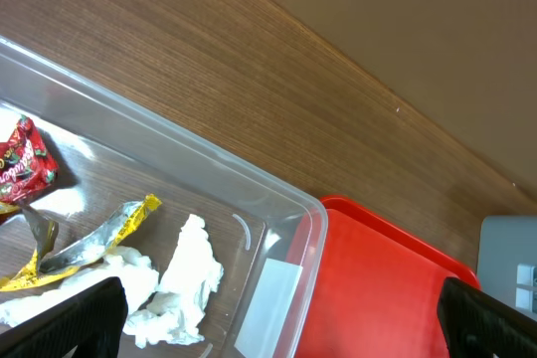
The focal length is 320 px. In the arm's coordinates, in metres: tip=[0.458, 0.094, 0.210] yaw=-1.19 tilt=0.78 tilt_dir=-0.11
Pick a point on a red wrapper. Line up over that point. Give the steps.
Red wrapper: at (11, 167)
Where the gripper would land: (184, 263)
Offset right in the picture ≈ -0.127 m
Offset up in the picture ≈ 0.069 m
Picture right, in the arm's axes = (cos(yaw), sin(yaw)) = (cos(-1.19), sin(-1.19)) = (0.372, -0.928)
Picture up, in the arm's axes = (-sin(yaw), cos(yaw)) = (0.928, 0.372)
Move = offset right × picture right + offset up × picture up = -0.127 × (0.372, -0.928) + 0.069 × (0.928, 0.372) = (0.017, 0.144) m
New position = tip + move = (0.458, 0.094) + (0.017, 0.144) = (0.475, 0.238) m
Distance to move = √(0.017² + 0.144²) = 0.145 m
Lined up to begin with (within 0.02 m)? 0.145 ≥ 0.02, so no
